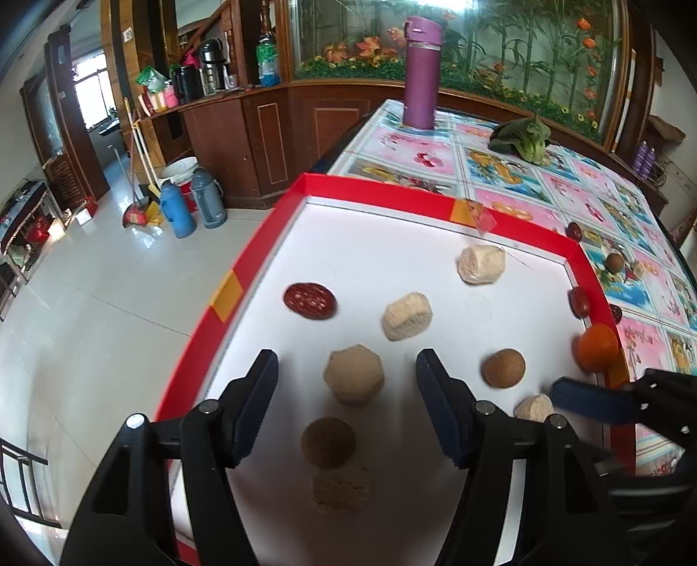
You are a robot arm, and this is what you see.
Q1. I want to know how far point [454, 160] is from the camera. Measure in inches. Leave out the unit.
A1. 13

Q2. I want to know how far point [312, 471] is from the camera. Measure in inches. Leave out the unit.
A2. 4

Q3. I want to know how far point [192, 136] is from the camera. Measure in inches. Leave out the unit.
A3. 46

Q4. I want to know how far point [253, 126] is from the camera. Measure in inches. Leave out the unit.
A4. 44

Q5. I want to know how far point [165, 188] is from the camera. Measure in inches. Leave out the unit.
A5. 46

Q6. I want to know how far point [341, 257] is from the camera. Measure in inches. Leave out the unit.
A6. 7

